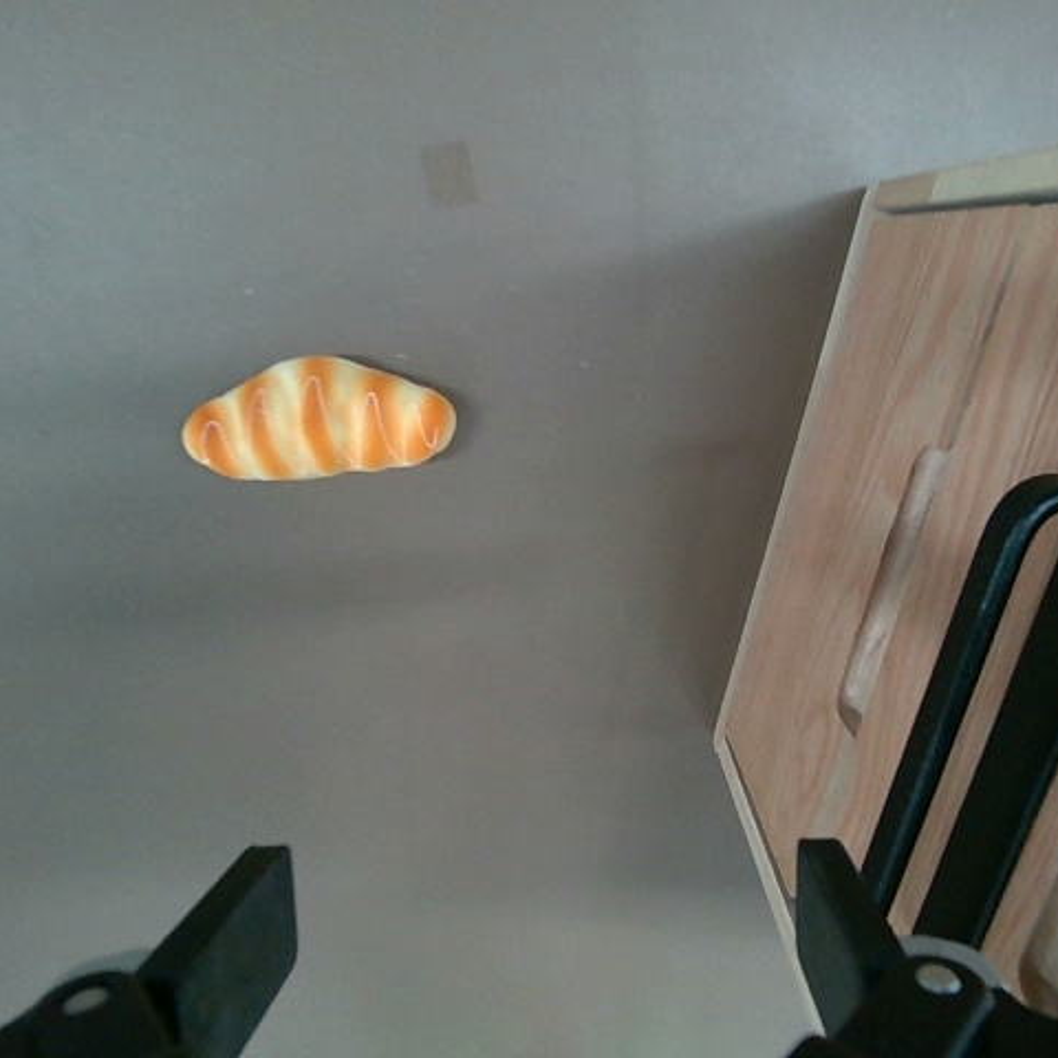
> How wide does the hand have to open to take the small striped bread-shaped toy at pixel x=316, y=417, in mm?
59 millimeters
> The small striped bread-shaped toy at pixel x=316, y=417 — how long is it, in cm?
13.5 centimeters
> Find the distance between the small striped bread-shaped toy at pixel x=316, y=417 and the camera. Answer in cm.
42.6 centimeters
